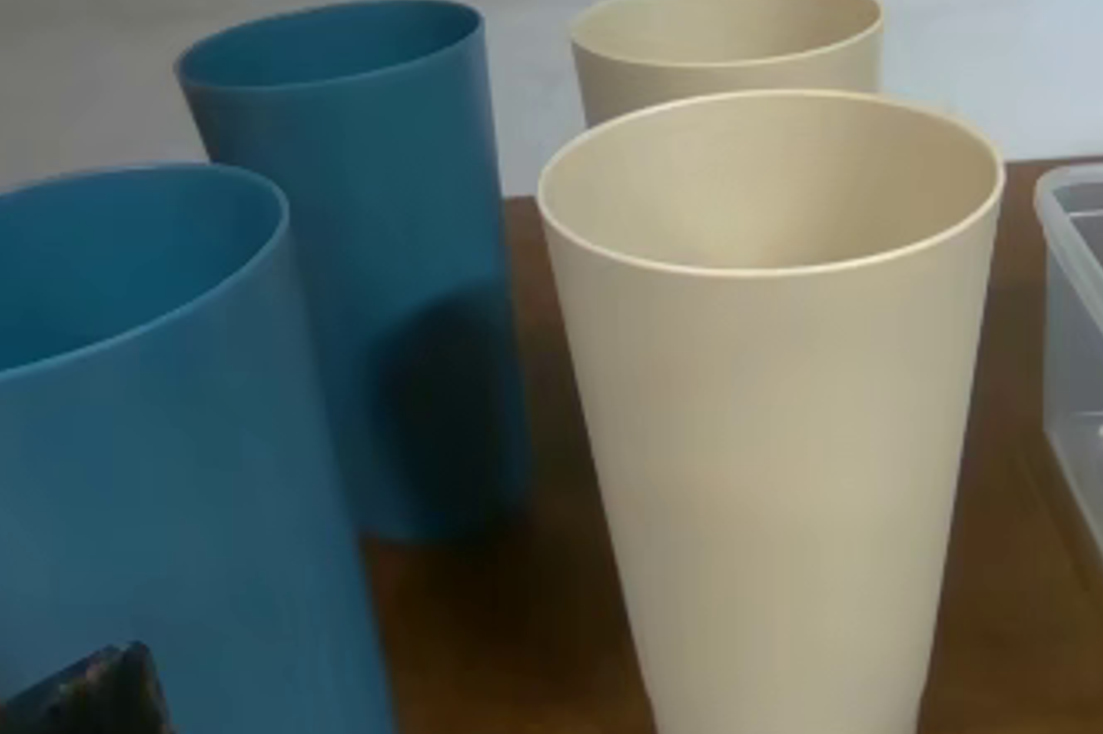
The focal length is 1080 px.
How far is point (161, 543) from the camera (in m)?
0.188
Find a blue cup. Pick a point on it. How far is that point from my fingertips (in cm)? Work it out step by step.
Where the fingertips would meet: pixel (689, 696), depth ≈ 9.5 cm
Blue cup: pixel (340, 94), depth ≈ 28.4 cm
Forward = object depth - fingertip depth = 28.4 - 9.5 = 18.9 cm
Right of the fingertips ≈ -9.4 cm
Down from the fingertips ≈ -9.2 cm
Straight-line distance = √(forward² + right² + down²) = √(18.9² + (-9.4)² + (-9.2)²) = 23.0 cm
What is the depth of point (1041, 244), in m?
0.525
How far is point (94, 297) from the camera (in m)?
0.241
